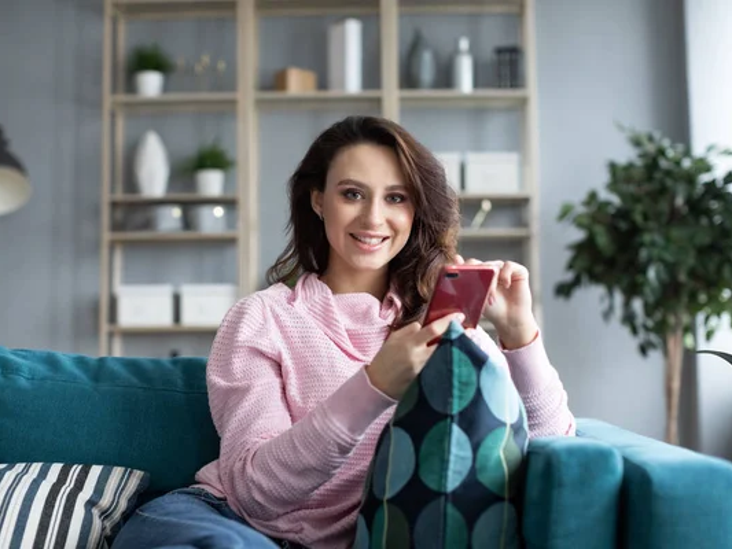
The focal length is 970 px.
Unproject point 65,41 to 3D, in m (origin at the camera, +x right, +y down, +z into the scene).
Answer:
(-1.44, -1.11, 4.62)

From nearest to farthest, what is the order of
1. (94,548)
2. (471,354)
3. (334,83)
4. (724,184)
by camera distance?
1. (471,354)
2. (94,548)
3. (724,184)
4. (334,83)

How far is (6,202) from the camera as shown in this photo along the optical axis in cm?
434

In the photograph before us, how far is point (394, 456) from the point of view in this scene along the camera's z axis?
128cm

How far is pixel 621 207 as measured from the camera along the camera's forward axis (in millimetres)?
3841

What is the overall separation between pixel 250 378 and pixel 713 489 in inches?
29.5

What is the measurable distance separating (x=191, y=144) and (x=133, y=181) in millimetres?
327

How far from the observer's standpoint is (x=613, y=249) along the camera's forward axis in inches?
150

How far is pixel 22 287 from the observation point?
4536 millimetres

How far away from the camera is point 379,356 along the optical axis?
140 centimetres

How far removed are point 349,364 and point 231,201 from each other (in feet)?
9.20

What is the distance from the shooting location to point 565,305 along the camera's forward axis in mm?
4433

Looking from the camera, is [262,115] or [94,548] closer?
[94,548]

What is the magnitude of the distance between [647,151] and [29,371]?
283 centimetres

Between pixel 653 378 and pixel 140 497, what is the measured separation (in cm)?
315

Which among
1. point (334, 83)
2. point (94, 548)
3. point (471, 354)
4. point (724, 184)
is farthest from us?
point (334, 83)

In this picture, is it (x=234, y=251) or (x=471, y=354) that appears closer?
(x=471, y=354)

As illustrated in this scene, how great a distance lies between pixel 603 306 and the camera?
14.4ft

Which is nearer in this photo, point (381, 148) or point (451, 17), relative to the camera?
point (381, 148)

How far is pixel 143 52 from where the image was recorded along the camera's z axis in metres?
4.40

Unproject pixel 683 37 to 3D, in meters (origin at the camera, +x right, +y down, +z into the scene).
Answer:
(1.45, -1.08, 4.45)

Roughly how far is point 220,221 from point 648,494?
343 centimetres

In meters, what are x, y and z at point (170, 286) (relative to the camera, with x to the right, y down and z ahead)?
(-0.87, 0.05, 4.33)
